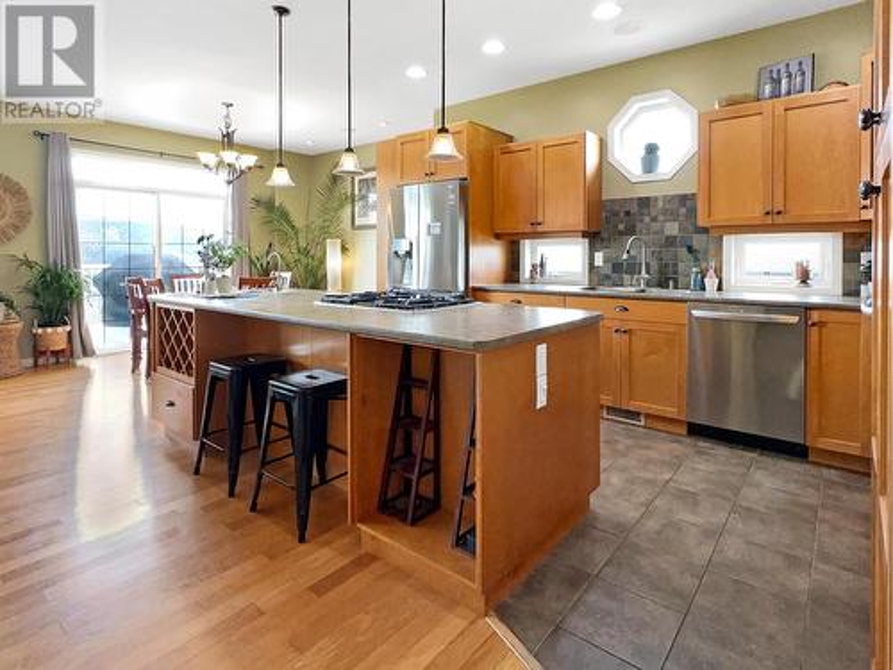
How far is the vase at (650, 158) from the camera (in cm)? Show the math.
Endpoints: (650, 142), (650, 174)
Real size ≈ 24.7 cm
Size in the image = 174 − 142 = 32 px
Focal length ≈ 540 px
Distance = focal length × real size ÷ size in the image = 540 × 24.7 ÷ 32 = 416.8 cm
